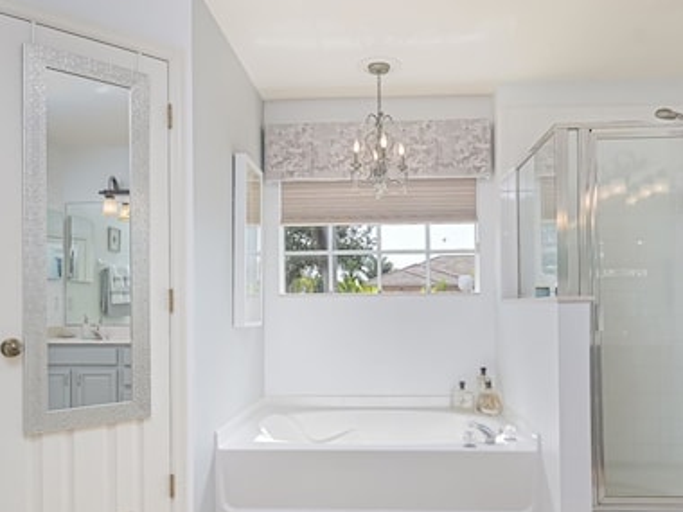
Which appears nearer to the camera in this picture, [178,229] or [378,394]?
[178,229]

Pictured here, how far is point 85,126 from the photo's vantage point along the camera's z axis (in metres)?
2.30

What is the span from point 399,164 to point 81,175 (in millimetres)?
1681

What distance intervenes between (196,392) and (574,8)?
246 centimetres

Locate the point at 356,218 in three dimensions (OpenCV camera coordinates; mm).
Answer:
(107, -248, 4084)

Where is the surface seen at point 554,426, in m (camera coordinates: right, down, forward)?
(0.92, 0.74, 2.53)

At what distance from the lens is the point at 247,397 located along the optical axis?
354cm

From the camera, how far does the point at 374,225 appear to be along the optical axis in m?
4.16

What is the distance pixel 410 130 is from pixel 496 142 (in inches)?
22.3

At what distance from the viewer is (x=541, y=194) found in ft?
10.3

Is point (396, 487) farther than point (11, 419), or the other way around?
point (396, 487)

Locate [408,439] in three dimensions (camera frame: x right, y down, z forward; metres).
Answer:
(0.42, 1.14, 3.65)

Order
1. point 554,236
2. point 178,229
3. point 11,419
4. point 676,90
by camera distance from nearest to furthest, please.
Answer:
1. point 11,419
2. point 178,229
3. point 554,236
4. point 676,90

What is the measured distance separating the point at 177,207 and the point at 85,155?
0.38 metres

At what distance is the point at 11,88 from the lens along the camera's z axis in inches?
83.9

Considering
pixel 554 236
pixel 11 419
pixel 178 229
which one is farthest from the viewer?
pixel 554 236

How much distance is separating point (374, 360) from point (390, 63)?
1859 mm

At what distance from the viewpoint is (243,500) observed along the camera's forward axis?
2.82m

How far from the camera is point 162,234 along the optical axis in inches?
96.6

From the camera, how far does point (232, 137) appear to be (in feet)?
10.9

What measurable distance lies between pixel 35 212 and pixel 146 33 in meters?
0.88

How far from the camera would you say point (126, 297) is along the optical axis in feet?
7.69

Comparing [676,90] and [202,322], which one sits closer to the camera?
[202,322]
